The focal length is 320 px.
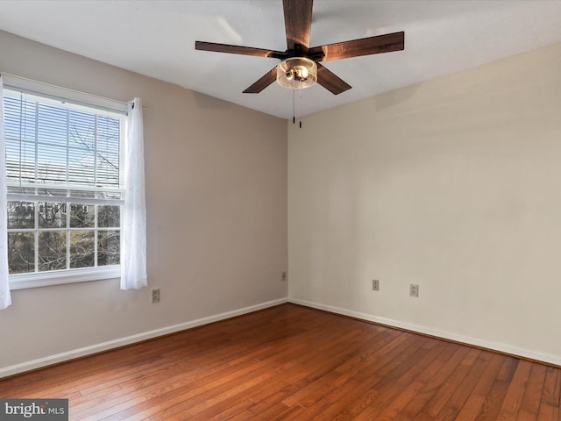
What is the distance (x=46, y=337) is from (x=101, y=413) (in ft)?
3.28

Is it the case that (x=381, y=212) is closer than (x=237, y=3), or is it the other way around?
(x=237, y=3)

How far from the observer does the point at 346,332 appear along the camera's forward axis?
3.30 meters

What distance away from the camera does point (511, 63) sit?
2.80 meters

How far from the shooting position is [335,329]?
340 cm

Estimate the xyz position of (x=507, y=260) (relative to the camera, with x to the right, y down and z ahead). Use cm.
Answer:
(197, 43, 280)

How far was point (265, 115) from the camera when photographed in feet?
13.9

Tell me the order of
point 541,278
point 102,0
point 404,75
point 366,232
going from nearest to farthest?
point 102,0 → point 541,278 → point 404,75 → point 366,232

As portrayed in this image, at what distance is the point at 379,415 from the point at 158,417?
1.31 metres

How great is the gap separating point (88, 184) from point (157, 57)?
4.11 feet

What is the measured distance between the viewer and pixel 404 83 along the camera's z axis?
11.0ft

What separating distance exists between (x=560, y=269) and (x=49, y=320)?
13.4ft

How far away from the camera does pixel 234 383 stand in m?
2.30

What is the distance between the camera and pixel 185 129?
3422 millimetres

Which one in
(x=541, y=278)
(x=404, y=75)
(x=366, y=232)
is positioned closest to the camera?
(x=541, y=278)

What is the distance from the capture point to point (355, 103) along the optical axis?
151 inches

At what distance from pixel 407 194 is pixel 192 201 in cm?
228

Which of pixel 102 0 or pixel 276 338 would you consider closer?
pixel 102 0

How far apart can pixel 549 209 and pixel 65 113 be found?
4.05m

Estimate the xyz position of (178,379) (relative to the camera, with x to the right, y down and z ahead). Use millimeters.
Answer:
(-743, 1227, 2354)

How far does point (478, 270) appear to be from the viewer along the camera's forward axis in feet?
9.69

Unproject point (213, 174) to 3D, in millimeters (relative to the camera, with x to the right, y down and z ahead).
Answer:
(-760, -412, 3666)

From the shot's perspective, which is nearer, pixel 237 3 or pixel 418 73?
pixel 237 3
